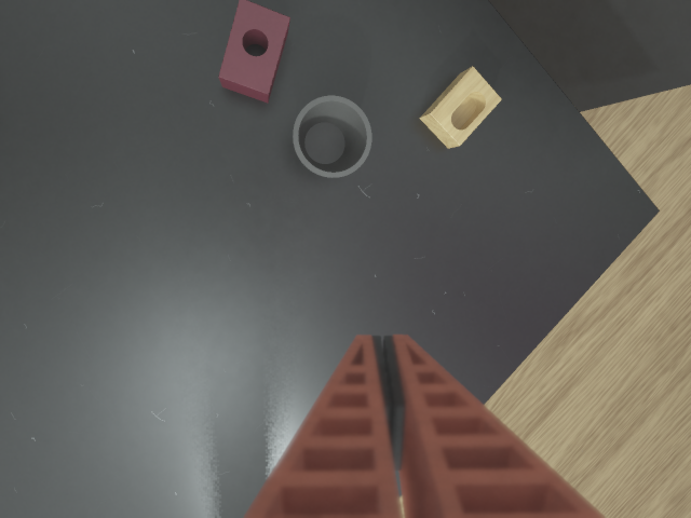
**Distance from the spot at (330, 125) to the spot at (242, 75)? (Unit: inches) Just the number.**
3.9

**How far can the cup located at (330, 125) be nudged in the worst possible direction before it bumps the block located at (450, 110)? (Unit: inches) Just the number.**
2.9

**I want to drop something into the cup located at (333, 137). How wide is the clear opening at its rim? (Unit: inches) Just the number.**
2.5

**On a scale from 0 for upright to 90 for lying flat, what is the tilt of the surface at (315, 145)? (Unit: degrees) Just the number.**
90

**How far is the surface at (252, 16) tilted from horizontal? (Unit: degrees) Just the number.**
0

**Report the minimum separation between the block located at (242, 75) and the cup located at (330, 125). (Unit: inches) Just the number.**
1.4

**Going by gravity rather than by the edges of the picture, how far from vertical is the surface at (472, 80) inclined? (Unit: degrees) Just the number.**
90

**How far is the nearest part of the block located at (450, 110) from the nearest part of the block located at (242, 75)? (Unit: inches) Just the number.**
6.2

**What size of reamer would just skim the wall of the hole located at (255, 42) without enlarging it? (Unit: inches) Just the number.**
0.9

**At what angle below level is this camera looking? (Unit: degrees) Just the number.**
77

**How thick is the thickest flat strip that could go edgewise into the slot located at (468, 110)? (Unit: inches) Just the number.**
0.9

